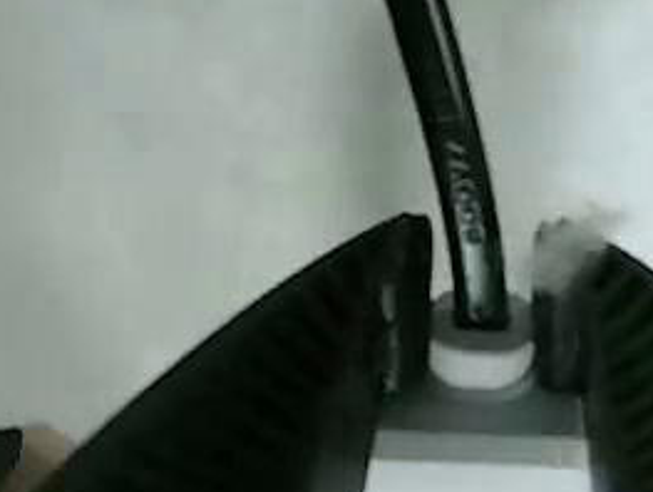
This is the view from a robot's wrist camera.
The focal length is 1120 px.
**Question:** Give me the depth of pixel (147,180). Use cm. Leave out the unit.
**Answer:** 16.5

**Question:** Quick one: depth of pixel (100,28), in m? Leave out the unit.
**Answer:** 0.150

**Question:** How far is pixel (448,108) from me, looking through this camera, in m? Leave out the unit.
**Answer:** 0.113

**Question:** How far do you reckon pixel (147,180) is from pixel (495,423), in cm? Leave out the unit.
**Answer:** 6.6

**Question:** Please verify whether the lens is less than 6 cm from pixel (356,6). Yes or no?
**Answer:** No.

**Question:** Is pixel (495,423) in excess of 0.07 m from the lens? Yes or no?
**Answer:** Yes.

